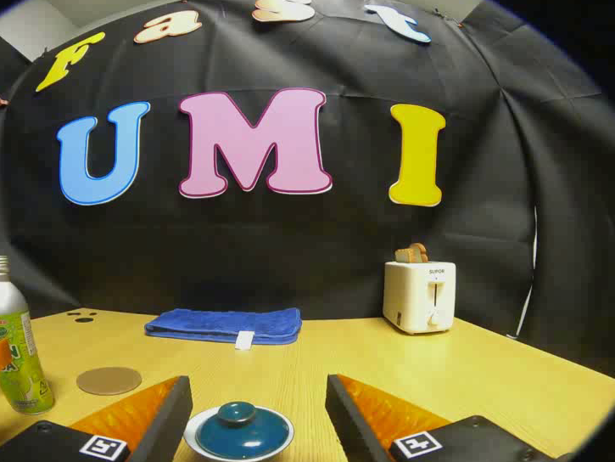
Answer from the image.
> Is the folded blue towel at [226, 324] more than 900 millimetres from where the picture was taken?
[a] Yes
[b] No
[b] No
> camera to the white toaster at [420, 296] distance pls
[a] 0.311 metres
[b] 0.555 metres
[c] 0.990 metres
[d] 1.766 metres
[b] 0.555 metres
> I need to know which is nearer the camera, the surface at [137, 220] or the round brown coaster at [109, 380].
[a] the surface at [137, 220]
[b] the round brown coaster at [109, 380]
[b] the round brown coaster at [109, 380]
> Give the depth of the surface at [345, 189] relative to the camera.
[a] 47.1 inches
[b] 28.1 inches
[b] 28.1 inches
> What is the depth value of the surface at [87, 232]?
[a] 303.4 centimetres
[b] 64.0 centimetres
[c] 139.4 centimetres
[b] 64.0 centimetres
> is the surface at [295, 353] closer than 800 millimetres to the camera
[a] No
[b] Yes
[b] Yes
